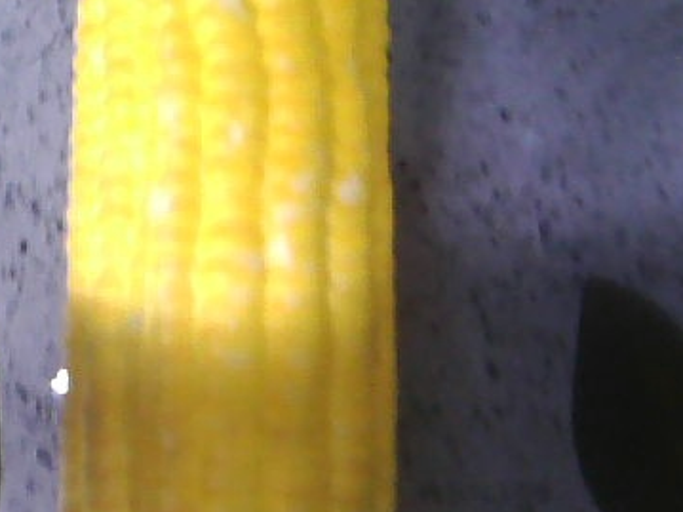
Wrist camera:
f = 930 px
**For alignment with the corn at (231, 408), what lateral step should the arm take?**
0.3 inches left

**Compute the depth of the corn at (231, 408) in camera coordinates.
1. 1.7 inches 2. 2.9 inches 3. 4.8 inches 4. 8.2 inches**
3

